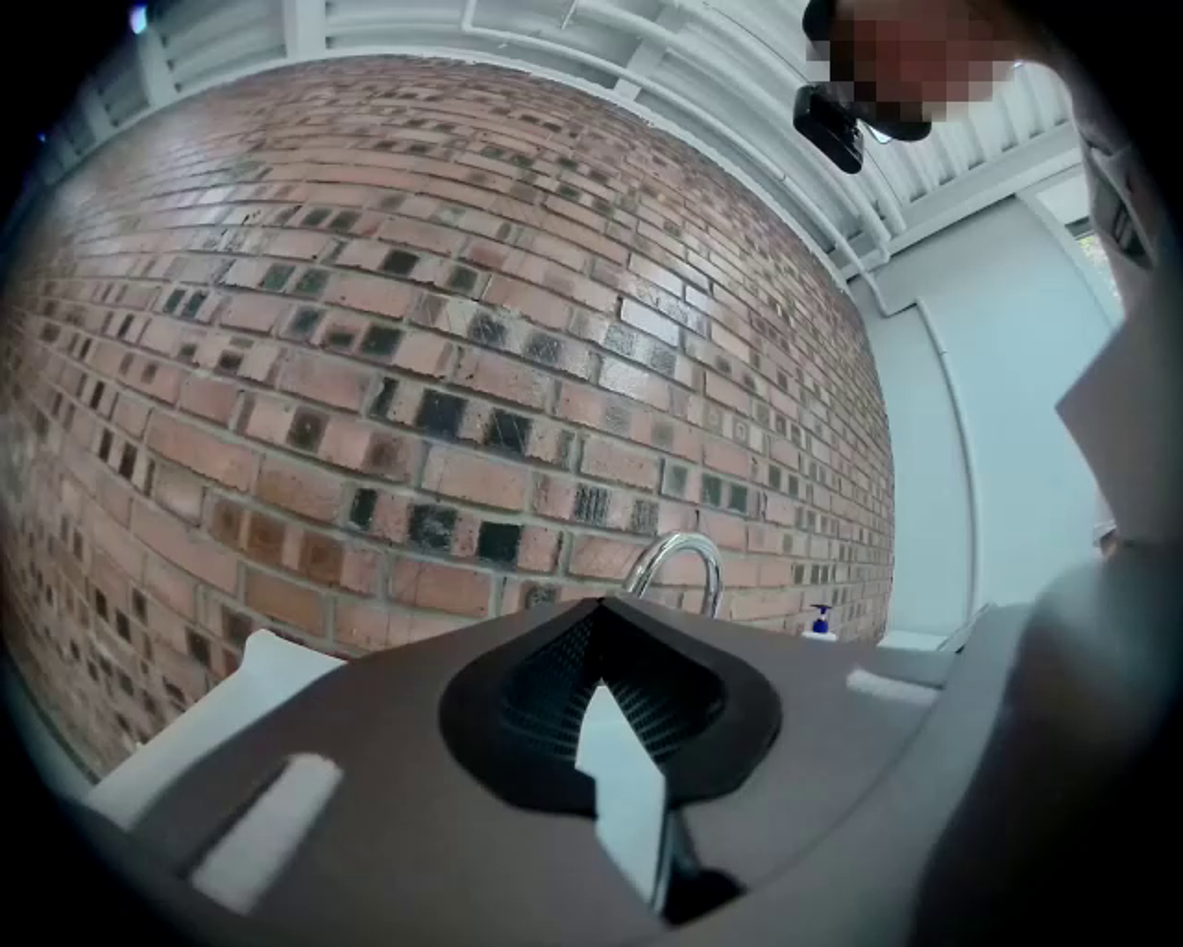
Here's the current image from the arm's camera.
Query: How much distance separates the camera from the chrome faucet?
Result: Its depth is about 27 cm.
